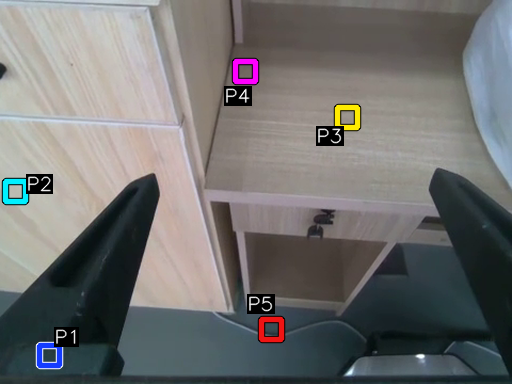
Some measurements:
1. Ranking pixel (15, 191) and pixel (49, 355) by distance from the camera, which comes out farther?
Pixel (15, 191).
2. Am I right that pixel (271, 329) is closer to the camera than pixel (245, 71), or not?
No.
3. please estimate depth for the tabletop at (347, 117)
~518 millimeters.
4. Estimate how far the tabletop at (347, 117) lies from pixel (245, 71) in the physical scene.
~179 millimeters.
